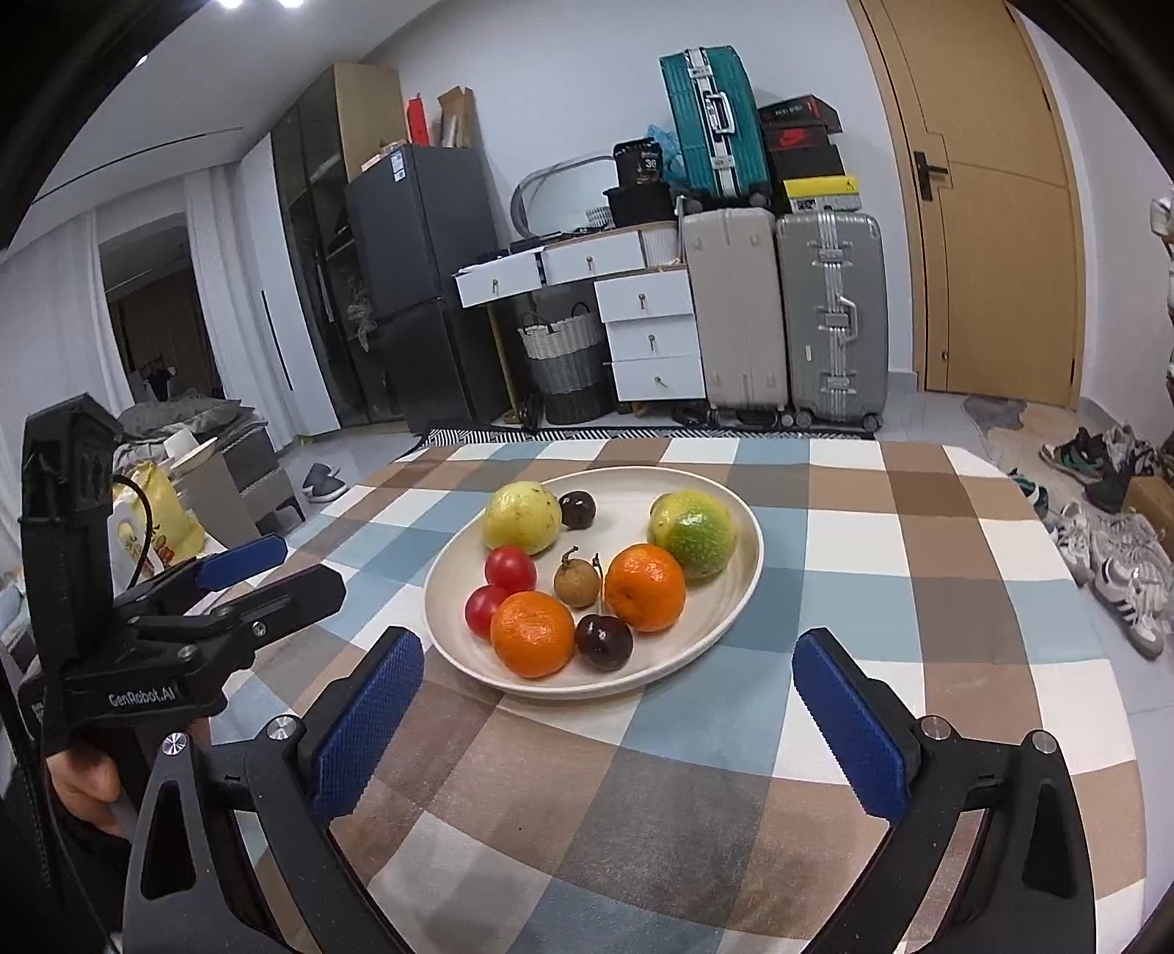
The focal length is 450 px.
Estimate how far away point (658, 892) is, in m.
0.112
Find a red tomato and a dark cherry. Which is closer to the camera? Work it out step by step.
Red tomato: pixel (511, 571), depth ≈ 24.6 cm
Dark cherry: pixel (601, 637), depth ≈ 19.5 cm
Comparison: 19.5 < 24.6
Closer: dark cherry
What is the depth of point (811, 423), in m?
1.415
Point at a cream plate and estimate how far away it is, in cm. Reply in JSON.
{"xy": [625, 492], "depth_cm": 32.8}
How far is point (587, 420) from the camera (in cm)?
184.1
